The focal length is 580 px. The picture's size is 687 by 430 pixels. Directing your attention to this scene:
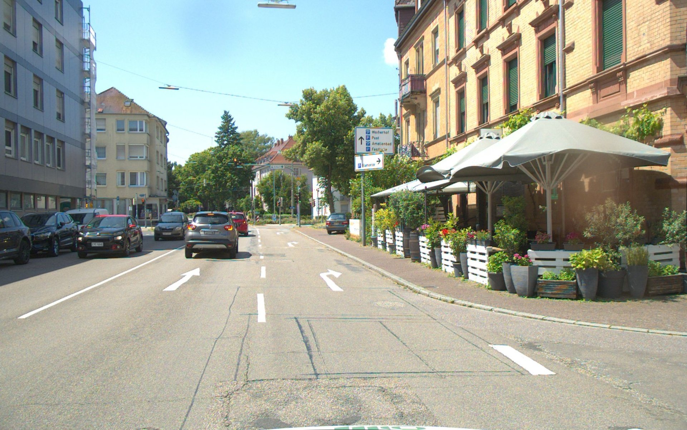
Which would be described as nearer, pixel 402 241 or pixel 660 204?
pixel 660 204

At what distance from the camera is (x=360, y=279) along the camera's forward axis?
1421cm

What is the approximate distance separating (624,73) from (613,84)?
60cm

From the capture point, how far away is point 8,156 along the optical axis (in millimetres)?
26752

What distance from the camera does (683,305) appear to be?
392 inches

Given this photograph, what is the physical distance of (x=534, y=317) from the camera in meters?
9.35

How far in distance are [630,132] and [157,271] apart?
1232 cm

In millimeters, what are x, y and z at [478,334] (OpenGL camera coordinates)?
(1736, -1572, -7767)

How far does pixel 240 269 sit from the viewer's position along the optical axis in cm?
1629

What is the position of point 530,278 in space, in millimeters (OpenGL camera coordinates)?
(3545, -1247, -11275)

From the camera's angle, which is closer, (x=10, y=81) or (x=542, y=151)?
(x=542, y=151)

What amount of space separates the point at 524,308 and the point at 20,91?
87.3 ft

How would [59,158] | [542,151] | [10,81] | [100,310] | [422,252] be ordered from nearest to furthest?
[100,310] → [542,151] → [422,252] → [10,81] → [59,158]

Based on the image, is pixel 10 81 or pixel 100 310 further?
pixel 10 81

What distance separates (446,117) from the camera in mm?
26811

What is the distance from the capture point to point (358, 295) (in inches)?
451

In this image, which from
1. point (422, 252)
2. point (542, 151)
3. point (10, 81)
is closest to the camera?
point (542, 151)

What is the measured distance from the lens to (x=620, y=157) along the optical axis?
1327cm

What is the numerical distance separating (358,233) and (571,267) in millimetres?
20586

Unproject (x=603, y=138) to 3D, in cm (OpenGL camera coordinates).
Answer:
(524, 143, -1190)

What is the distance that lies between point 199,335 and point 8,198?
81.1ft

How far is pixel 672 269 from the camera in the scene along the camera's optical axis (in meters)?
11.0

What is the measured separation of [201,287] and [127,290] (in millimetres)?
1465
